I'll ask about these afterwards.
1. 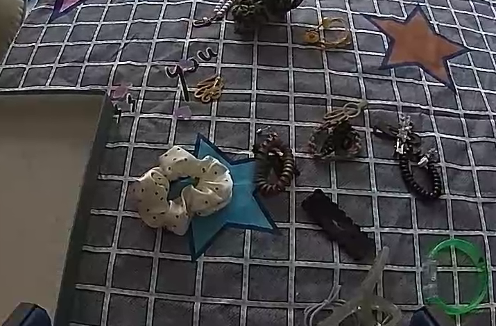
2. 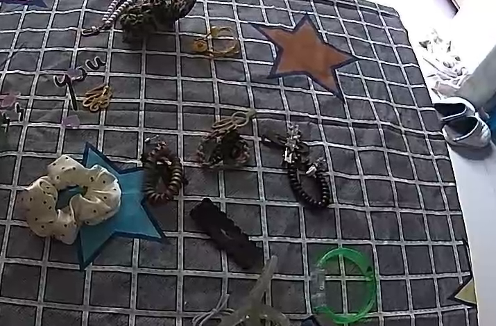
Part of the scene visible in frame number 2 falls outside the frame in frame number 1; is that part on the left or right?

Right.

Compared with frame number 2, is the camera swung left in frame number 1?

Yes.

